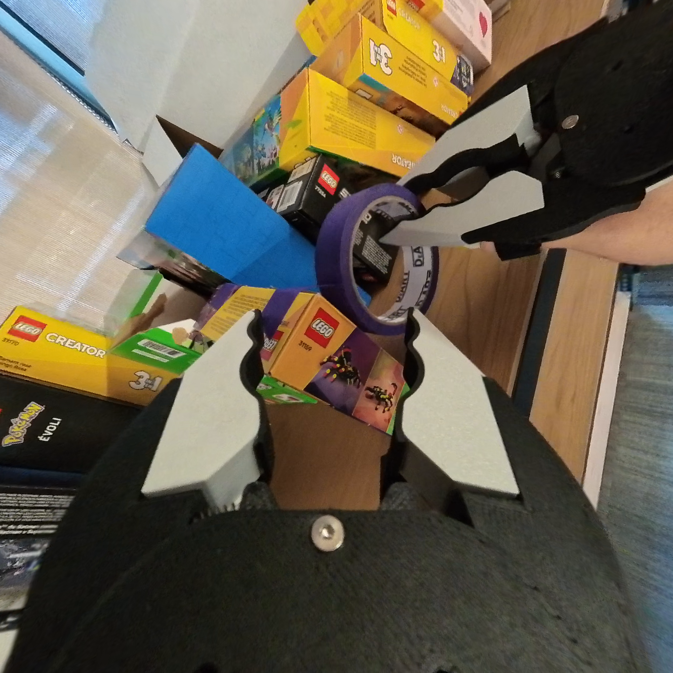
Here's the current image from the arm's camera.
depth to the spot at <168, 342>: 22.0 centimetres
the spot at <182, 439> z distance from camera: 7.1 centimetres
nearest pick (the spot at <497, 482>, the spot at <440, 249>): the spot at <497, 482>
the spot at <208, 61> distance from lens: 37.7 centimetres
